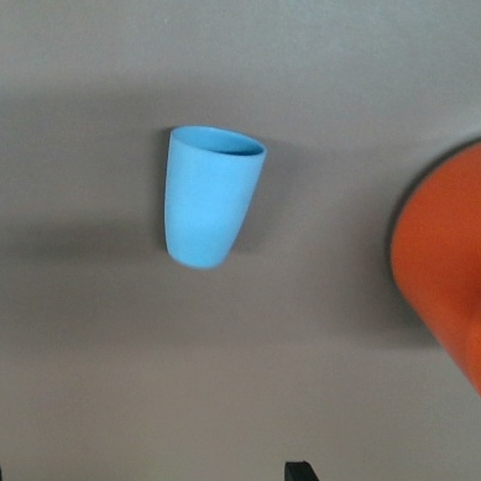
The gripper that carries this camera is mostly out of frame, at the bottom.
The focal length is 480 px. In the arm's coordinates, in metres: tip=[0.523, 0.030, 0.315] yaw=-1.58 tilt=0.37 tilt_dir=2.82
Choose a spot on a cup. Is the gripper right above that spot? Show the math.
Cup: at (215, 163)
Going straight down, the gripper lands at: (196, 224)
Error right in the image ≈ 0.015 m
Error up in the image ≈ 0.053 m
Image right, in the arm's axes = (cos(yaw), sin(yaw)) = (cos(-1.58), sin(-1.58)) = (-0.009, -1.000)
Image up, in the arm's axes = (-sin(yaw), cos(yaw)) = (1.000, -0.009)
Move = error right · image right + error up · image up = 0.015 · (-0.009, -1.000) + 0.053 · (1.000, -0.009) = (0.053, -0.015) m
Goal = tip + move = (0.523, 0.030) + (0.053, -0.015) = (0.576, 0.015) m
Distance to move = √(0.053² + (-0.015)²) = 0.055 m
Lined up (within 0.02 m)? 0.055 ≥ 0.02, so no
